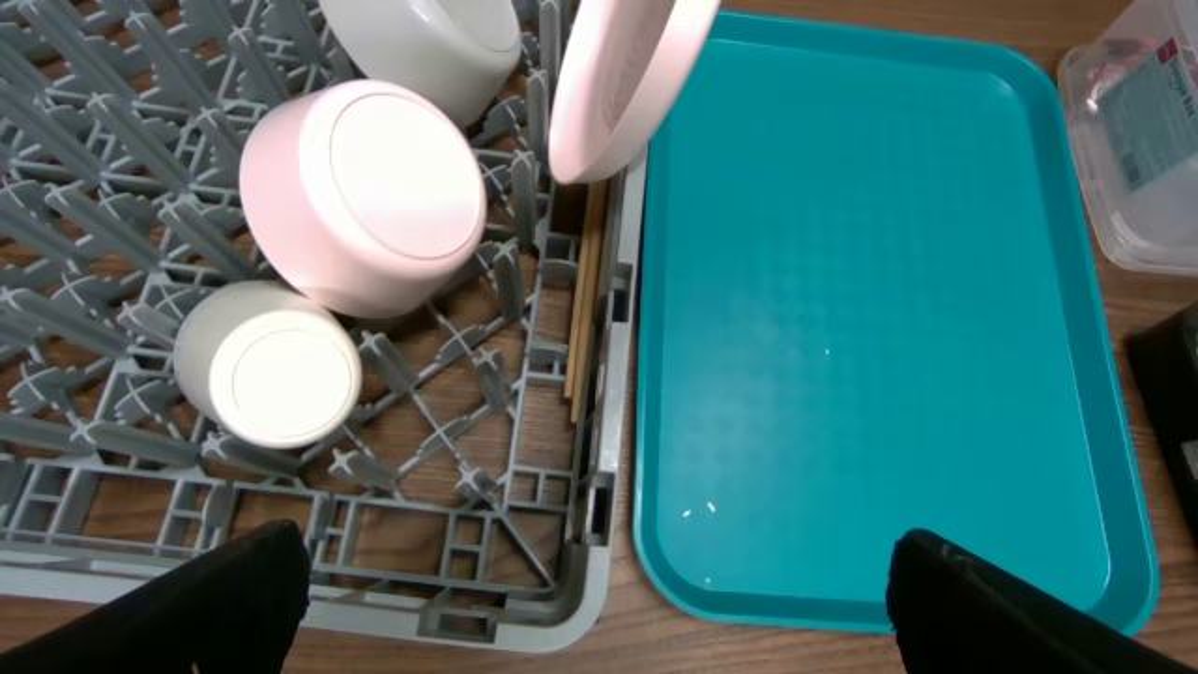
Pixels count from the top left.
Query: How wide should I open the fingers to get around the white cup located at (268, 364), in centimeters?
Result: 5.7 cm, roughly.
